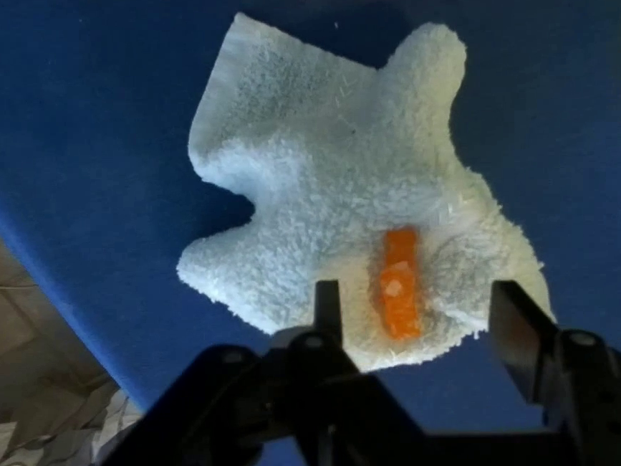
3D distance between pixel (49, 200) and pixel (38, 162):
0.020m
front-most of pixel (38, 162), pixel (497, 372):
Pixel (38, 162)
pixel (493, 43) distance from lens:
0.270m
